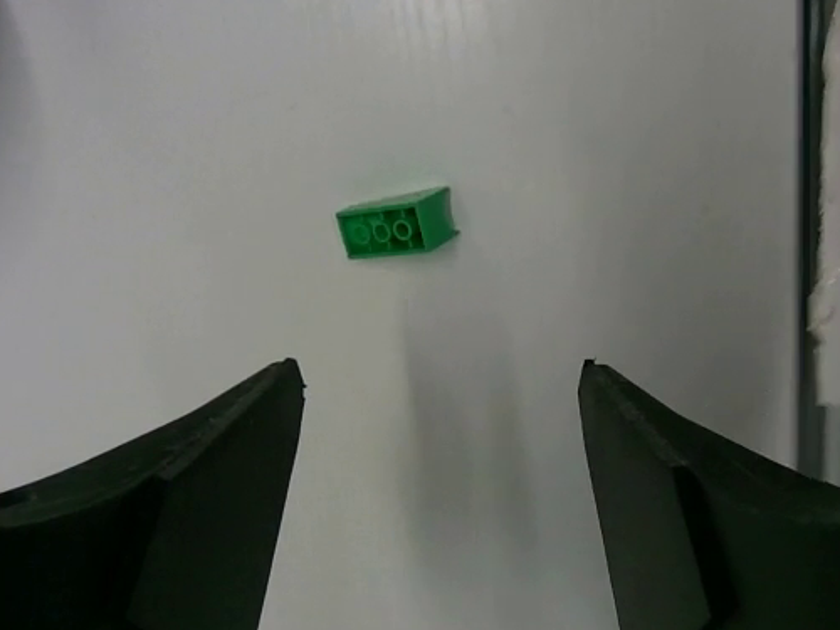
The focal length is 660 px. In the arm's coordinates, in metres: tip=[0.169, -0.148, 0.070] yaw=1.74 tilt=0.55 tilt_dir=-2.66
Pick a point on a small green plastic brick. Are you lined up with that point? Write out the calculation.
Small green plastic brick: pixel (400, 224)
Where the gripper would land: (489, 282)
Offset right in the image ≈ -0.025 m
Offset up in the image ≈ 0.021 m
Image right, in the arm's axes = (cos(yaw), sin(yaw)) = (cos(1.74), sin(1.74)) = (-0.168, 0.986)
Image up, in the arm's axes = (-sin(yaw), cos(yaw)) = (-0.986, -0.168)
Move = offset right · image right + offset up · image up = -0.025 · (-0.168, 0.986) + 0.021 · (-0.986, -0.168) = (-0.017, -0.028) m
Goal = tip + move = (0.169, -0.148) + (-0.017, -0.028) = (0.152, -0.176) m
Length of the move = √((-0.017)² + (-0.028)²) = 0.033 m
Lined up (within 0.02 m)? 0.033 ≥ 0.02, so no
